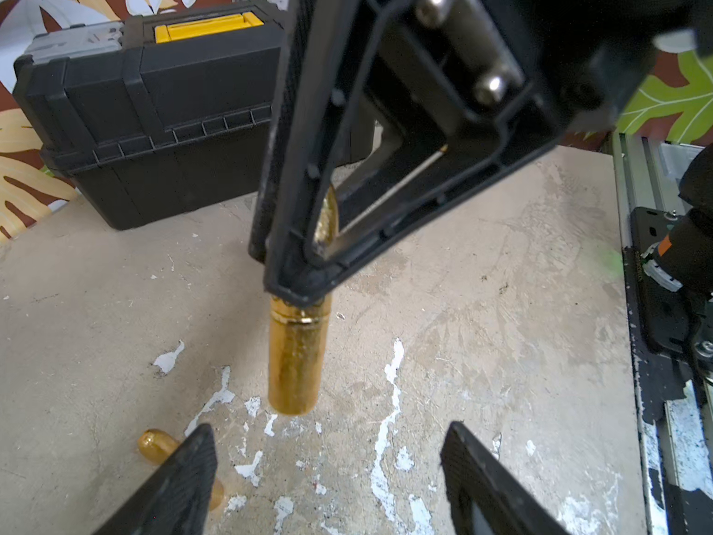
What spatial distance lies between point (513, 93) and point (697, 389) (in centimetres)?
35.0

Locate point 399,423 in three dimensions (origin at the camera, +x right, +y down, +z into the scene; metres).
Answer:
(0.033, 0.118, 0.257)

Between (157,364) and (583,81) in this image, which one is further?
(157,364)

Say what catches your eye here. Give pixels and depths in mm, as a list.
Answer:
- lipstick (298, 362): 97 mm

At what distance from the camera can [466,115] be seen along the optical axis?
0.076 metres

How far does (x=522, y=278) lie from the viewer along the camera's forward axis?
0.355 meters

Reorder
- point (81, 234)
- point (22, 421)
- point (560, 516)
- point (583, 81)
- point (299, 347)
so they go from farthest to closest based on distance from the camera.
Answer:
point (81, 234) → point (22, 421) → point (560, 516) → point (299, 347) → point (583, 81)

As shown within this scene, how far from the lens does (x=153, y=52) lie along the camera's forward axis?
12.04 inches

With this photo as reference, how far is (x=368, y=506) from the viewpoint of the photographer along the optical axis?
0.222 m

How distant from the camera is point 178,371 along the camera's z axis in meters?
0.279

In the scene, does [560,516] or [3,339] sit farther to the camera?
[3,339]

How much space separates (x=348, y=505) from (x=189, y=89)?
39.5 cm

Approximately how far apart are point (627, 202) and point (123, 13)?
31.02 inches

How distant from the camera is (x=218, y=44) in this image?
1.064 ft

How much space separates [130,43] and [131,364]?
12.38 inches

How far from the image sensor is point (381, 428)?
0.255 m

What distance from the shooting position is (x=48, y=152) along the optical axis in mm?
305

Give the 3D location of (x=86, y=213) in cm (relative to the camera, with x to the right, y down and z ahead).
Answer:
(-39.1, -7.3, 42.0)
